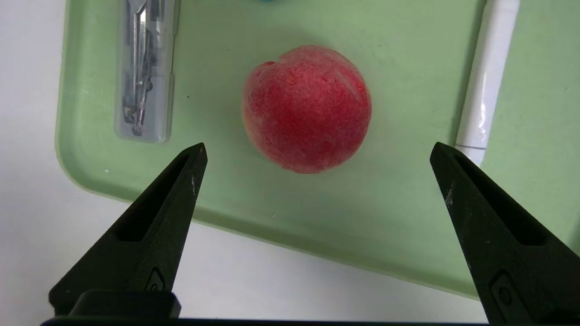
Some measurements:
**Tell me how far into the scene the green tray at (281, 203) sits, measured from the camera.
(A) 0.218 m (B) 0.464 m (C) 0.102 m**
A

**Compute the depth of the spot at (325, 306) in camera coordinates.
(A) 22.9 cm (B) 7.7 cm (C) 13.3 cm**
A

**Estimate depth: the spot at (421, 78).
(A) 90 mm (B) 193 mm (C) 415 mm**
B

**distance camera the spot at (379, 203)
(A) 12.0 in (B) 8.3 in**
B

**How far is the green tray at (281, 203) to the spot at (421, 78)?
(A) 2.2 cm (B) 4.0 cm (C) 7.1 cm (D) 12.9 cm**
D

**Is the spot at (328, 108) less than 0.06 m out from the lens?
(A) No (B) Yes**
A

